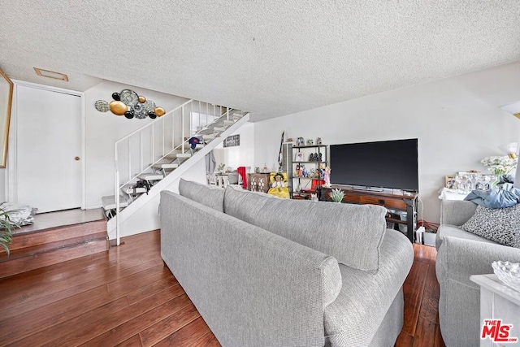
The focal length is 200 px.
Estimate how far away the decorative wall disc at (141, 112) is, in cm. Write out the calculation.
Edges: (140, 103), (140, 119)
True size ~ 31.0 cm
Size in pixels = 119 - 103 = 16 px
Depth = focal length * true size / size in pixels = 200 * 31.0 / 16 = 387.5 cm
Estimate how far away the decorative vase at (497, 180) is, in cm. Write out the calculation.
Edges: (500, 170), (491, 188)
True size ~ 21.7 cm
Size in pixels = sqrt((500 - 491)**2 + (188 - 170)**2) = 20 px
Depth = focal length * true size / size in pixels = 200 * 21.7 / 20 = 217.0 cm
